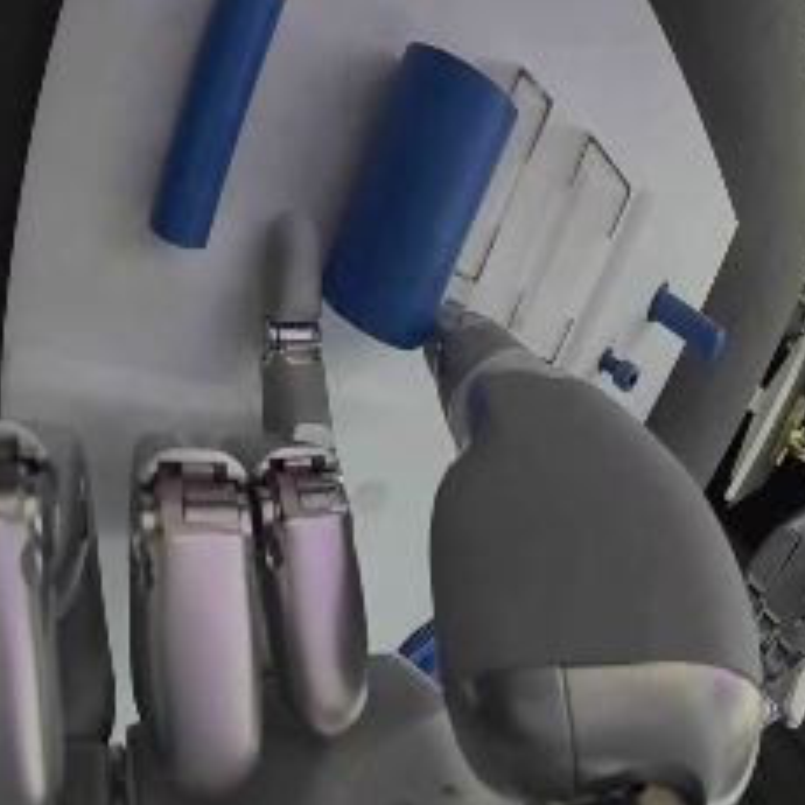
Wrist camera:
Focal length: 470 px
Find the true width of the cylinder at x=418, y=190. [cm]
About 3.1 centimeters
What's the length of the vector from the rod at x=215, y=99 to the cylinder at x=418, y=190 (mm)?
About 51 millimeters
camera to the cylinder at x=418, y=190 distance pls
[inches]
About 4.4 inches
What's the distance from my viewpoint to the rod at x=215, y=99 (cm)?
About 8.9 centimeters
